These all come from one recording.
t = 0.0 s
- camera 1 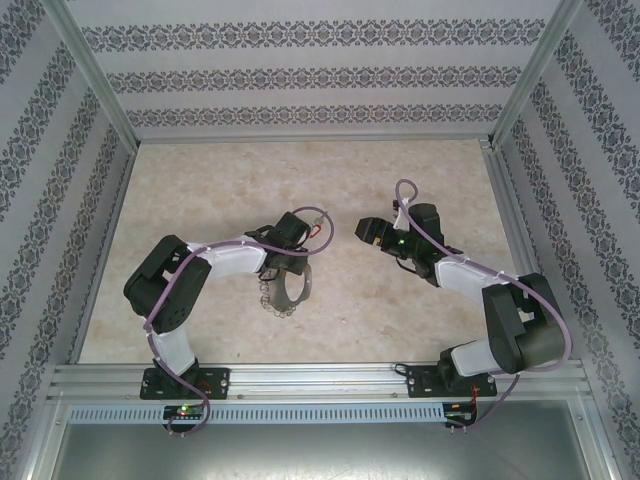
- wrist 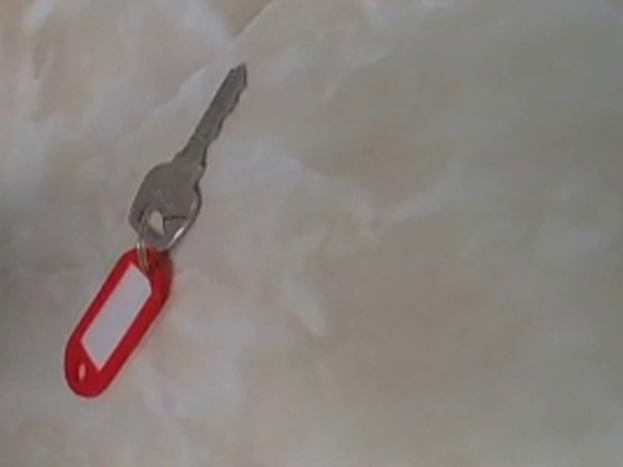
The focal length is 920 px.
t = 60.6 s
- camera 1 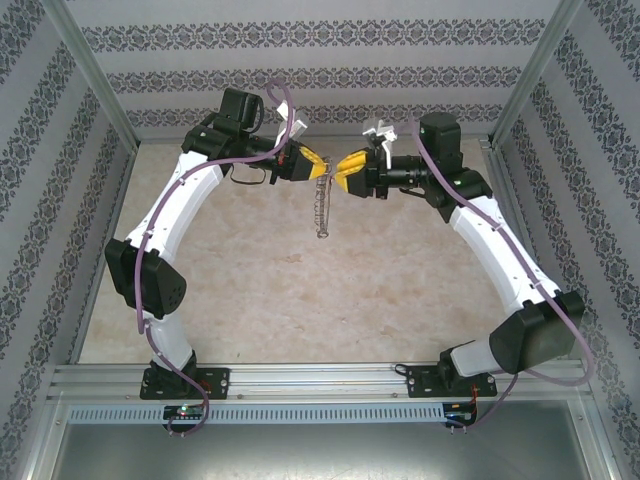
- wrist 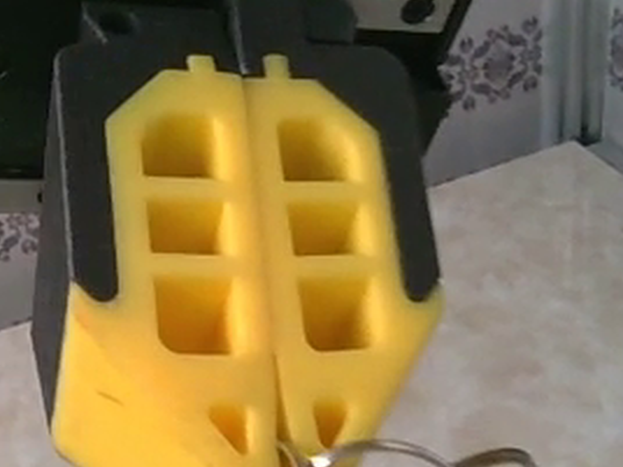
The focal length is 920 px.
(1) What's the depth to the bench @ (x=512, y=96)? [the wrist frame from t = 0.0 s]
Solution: Approximately 19.8 cm.
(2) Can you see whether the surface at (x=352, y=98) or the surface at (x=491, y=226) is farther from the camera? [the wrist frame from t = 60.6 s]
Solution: The surface at (x=491, y=226).
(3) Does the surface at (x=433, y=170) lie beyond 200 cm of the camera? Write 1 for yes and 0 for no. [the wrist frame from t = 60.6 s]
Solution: 0
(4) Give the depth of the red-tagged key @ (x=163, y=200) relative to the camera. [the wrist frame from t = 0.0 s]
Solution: Approximately 25.6 cm.
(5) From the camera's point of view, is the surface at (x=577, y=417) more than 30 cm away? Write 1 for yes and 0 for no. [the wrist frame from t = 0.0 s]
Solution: 0
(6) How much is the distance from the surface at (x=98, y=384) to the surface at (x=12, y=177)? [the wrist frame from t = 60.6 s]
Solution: Approximately 6.8 cm.
